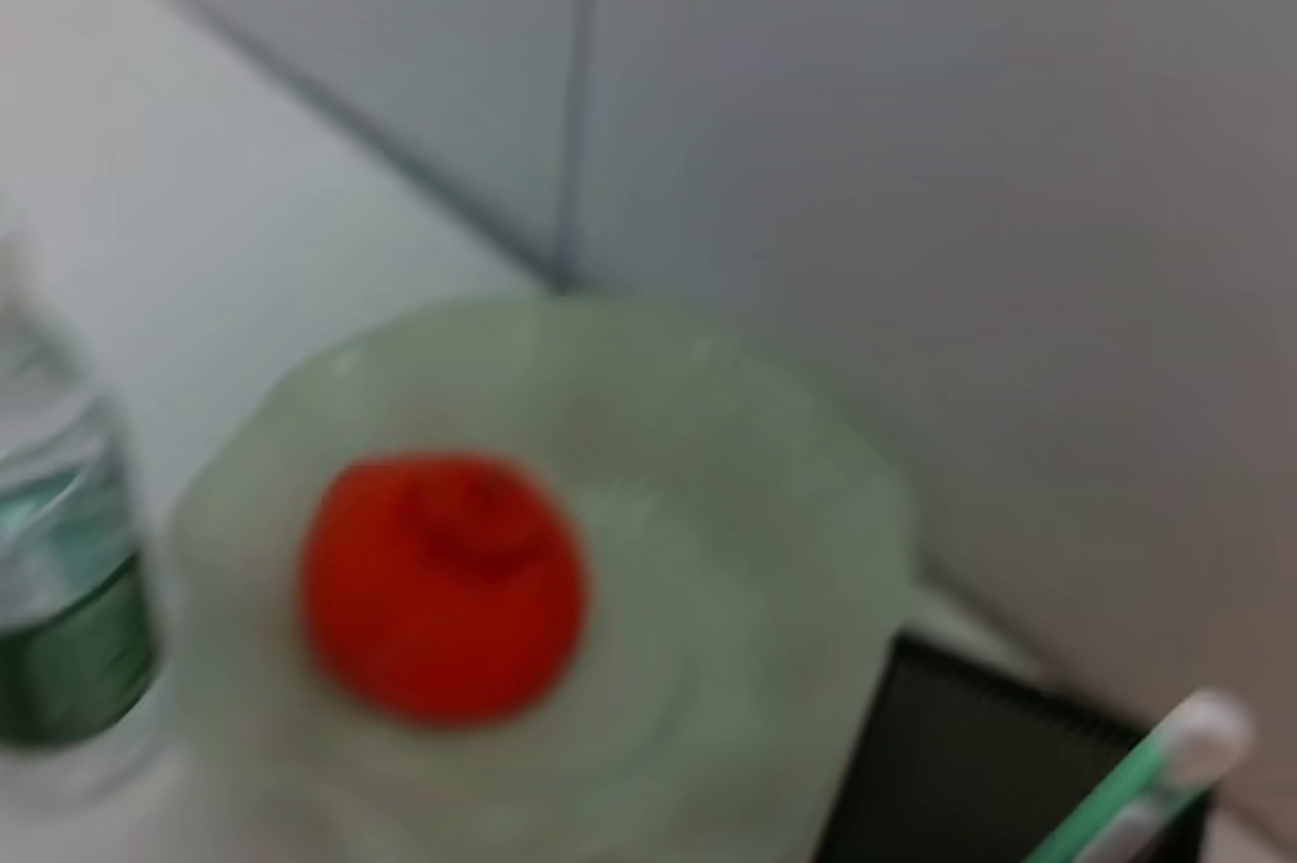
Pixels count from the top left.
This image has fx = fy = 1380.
I need to know which of the bottle at (x=5, y=517) and the plate at (x=750, y=539) is farther from the camera.
The plate, it's more distant.
Tell me the width of the orange at (x=446, y=583) in the real world. Report lengths in inches.
3.2 inches or so.
